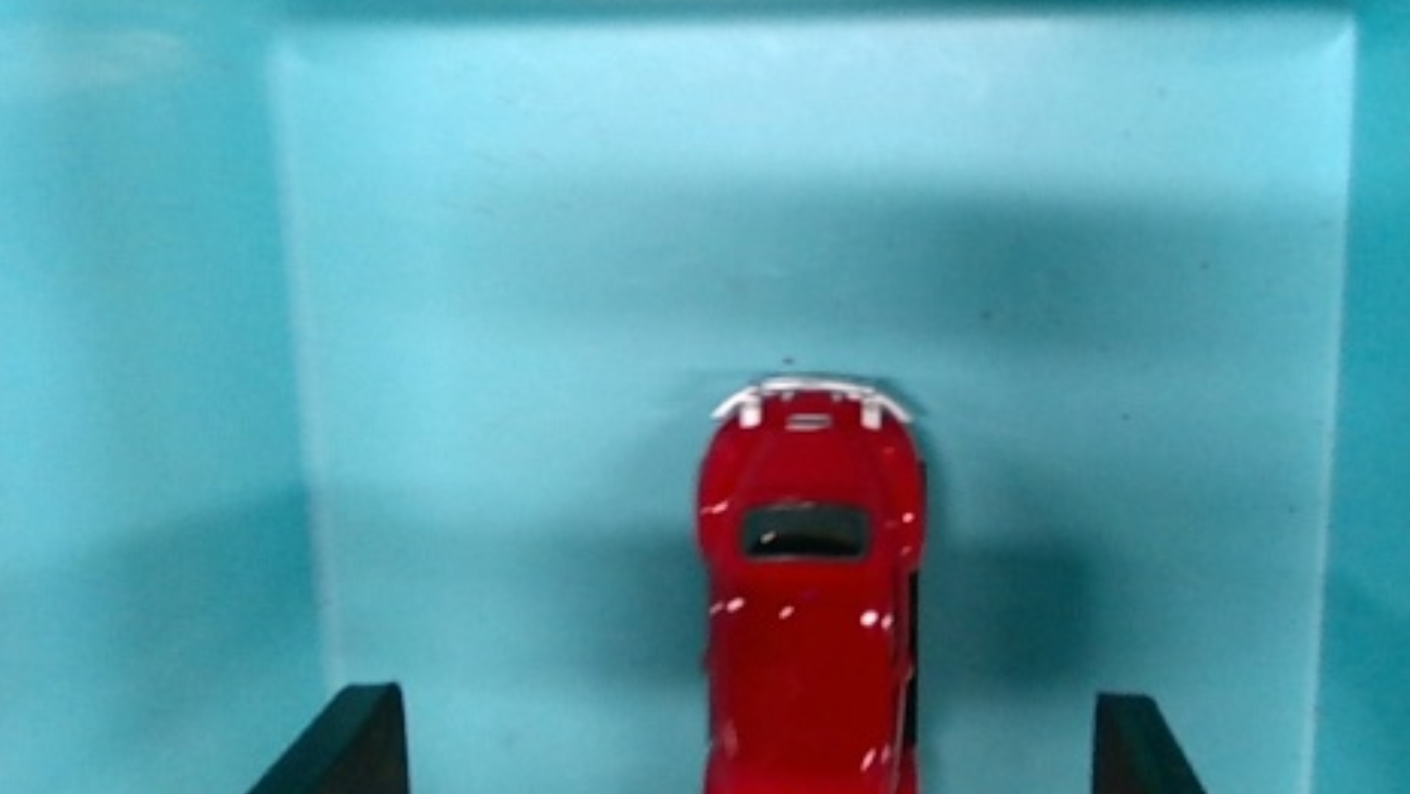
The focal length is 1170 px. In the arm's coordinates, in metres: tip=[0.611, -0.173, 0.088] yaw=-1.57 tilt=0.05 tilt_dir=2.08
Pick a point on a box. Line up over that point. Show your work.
Box: at (1284, 185)
Going straight down, the gripper lands at: (787, 583)
Offset right in the image ≈ 0.101 m
Offset up in the image ≈ 0.070 m
Image right, in the arm's axes = (cos(yaw), sin(yaw)) = (cos(-1.57), sin(-1.57)) = (0.001, -1.000)
Image up, in the arm's axes = (-sin(yaw), cos(yaw)) = (1.000, 0.001)
Move = offset right × image right + offset up × image up = 0.101 × (0.001, -1.000) + 0.070 × (1.000, 0.001) = (0.070, -0.101) m
New position = tip + move = (0.611, -0.173) + (0.070, -0.101) = (0.681, -0.274) m
Distance to move = √(0.070² + (-0.101)²) = 0.123 m
Lined up before moving (within 0.02 m)? 0.123 ≥ 0.02, so no
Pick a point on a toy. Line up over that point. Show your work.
Toy: at (813, 472)
Going straight down, the gripper lands at: (787, 583)
Offset right in the image ≈ 0.005 m
Offset up in the image ≈ 0.019 m
Image right, in the arm's axes = (cos(yaw), sin(yaw)) = (cos(-1.57), sin(-1.57)) = (0.001, -1.000)
Image up, in the arm's axes = (-sin(yaw), cos(yaw)) = (1.000, 0.001)
Move = offset right × image right + offset up × image up = 0.005 × (0.001, -1.000) + 0.019 × (1.000, 0.001) = (0.019, -0.005) m
New position = tip + move = (0.611, -0.173) + (0.019, -0.005) = (0.630, -0.178) m
Distance to move = √(0.019² + (-0.005)²) = 0.01965 m
Lined up before moving (within 0.02 m)? 0.01965 < 0.02, so yes
